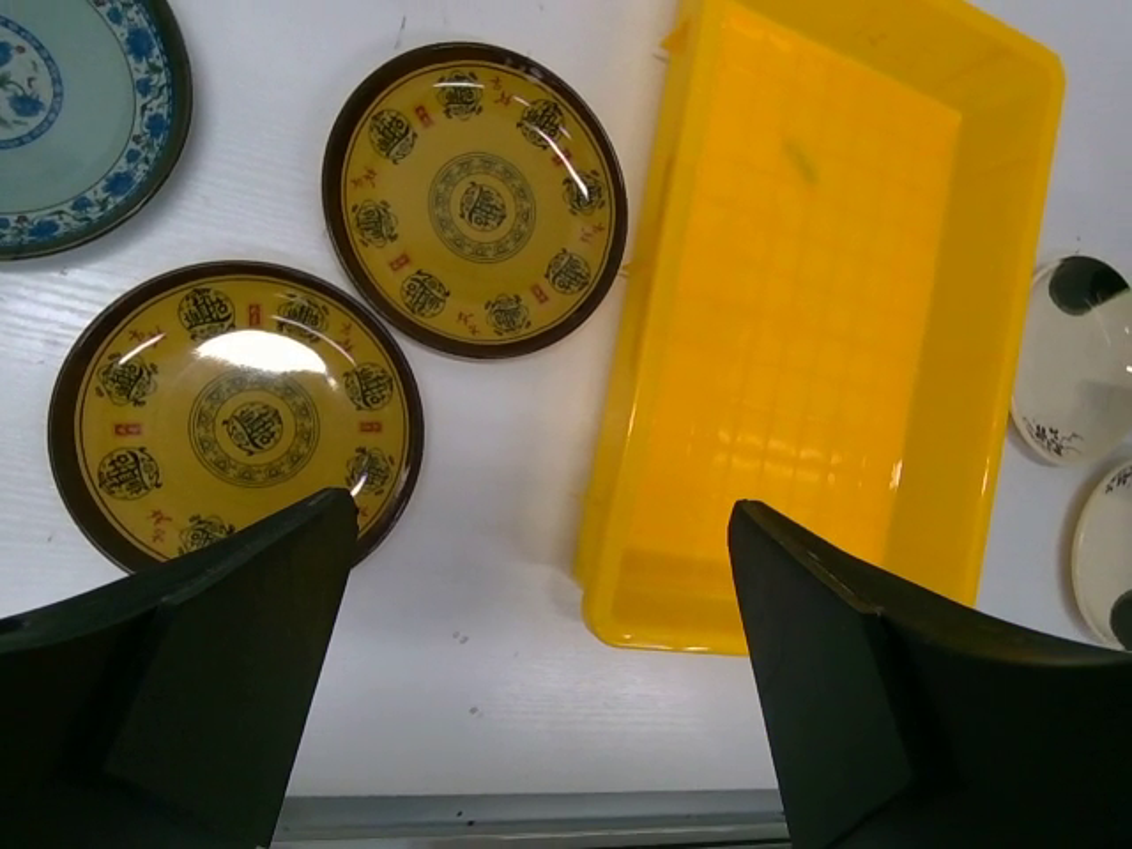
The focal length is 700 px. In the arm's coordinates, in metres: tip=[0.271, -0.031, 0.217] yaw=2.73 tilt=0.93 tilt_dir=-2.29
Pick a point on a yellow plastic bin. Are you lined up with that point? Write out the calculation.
Yellow plastic bin: pixel (832, 269)
Spot straight below the gripper: (400, 461)
Offset right in the image ≈ 0.262 m
Offset up in the image ≈ 0.115 m
Image right, in the arm's axes = (cos(yaw), sin(yaw)) = (cos(2.73), sin(2.73)) = (-0.916, 0.400)
Image up, in the arm's axes = (-sin(yaw), cos(yaw)) = (-0.400, -0.916)
Move = offset right × image right + offset up × image up = 0.262 × (-0.916, 0.400) + 0.115 × (-0.400, -0.916) = (-0.286, -0.001) m
New position = tip + move = (0.271, -0.031) + (-0.286, -0.001) = (-0.015, -0.032) m
Length of the move = √((-0.286)² + (-0.001)²) = 0.286 m
Lined up (within 0.02 m)? 0.286 ≥ 0.02, so no
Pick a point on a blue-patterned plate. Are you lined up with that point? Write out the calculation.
Blue-patterned plate: pixel (96, 80)
Spot straight below the gripper: (400, 461)
Offset right in the image ≈ -0.126 m
Offset up in the image ≈ 0.160 m
Image right, in the arm's axes = (cos(yaw), sin(yaw)) = (cos(2.73), sin(2.73)) = (-0.916, 0.400)
Image up, in the arm's axes = (-sin(yaw), cos(yaw)) = (-0.400, -0.916)
Move = offset right × image right + offset up × image up = -0.126 × (-0.916, 0.400) + 0.160 × (-0.400, -0.916) = (0.051, -0.197) m
New position = tip + move = (0.271, -0.031) + (0.051, -0.197) = (0.322, -0.228) m
Length of the move = √(0.051² + (-0.197)²) = 0.203 m
Lined up (within 0.02 m)? 0.203 ≥ 0.02, so no
